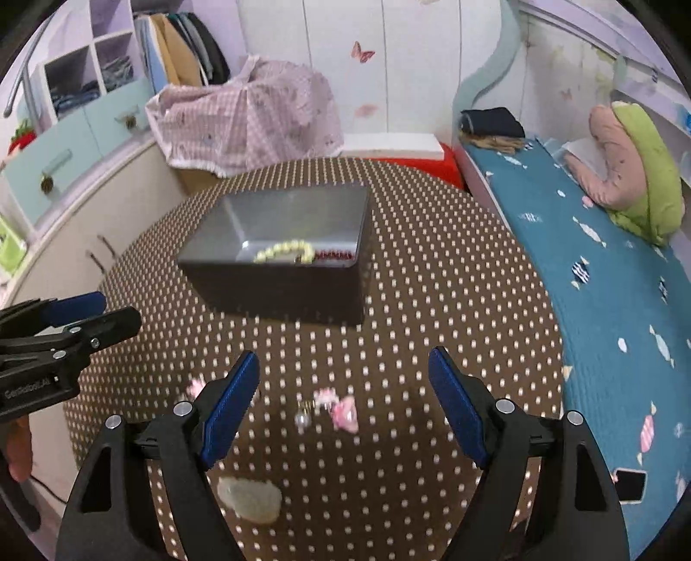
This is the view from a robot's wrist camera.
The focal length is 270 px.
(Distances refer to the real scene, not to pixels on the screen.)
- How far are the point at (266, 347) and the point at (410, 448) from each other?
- 12.8 cm.
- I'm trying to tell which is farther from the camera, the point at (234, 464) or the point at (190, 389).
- The point at (190, 389).
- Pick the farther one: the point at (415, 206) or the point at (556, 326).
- The point at (415, 206).
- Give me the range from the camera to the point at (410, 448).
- 14.0 cm.
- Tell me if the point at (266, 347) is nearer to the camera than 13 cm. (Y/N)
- N.
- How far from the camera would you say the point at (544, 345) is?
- 16.5 cm.
